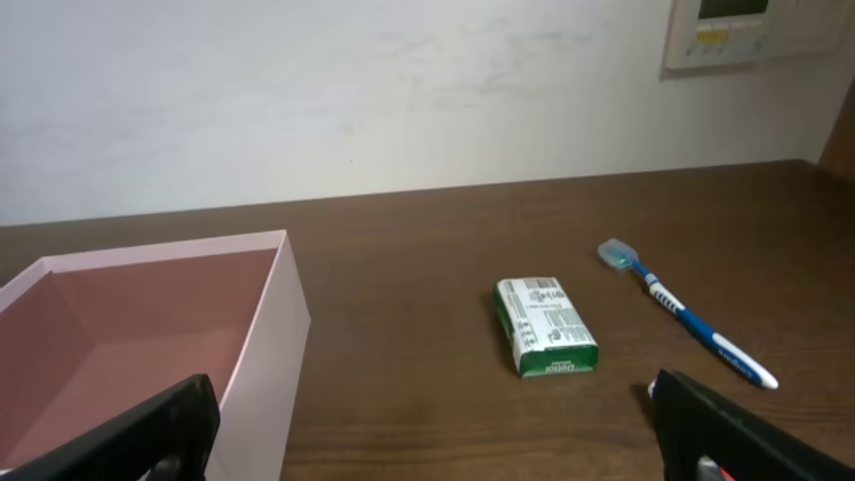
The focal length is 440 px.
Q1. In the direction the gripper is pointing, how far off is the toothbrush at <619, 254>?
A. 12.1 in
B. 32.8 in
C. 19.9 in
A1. A

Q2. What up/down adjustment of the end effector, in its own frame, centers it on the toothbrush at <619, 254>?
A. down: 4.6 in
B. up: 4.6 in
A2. A

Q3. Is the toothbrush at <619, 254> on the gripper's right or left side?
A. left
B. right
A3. B

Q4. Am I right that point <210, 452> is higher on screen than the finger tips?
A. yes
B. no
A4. B

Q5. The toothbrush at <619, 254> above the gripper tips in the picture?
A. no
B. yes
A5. B

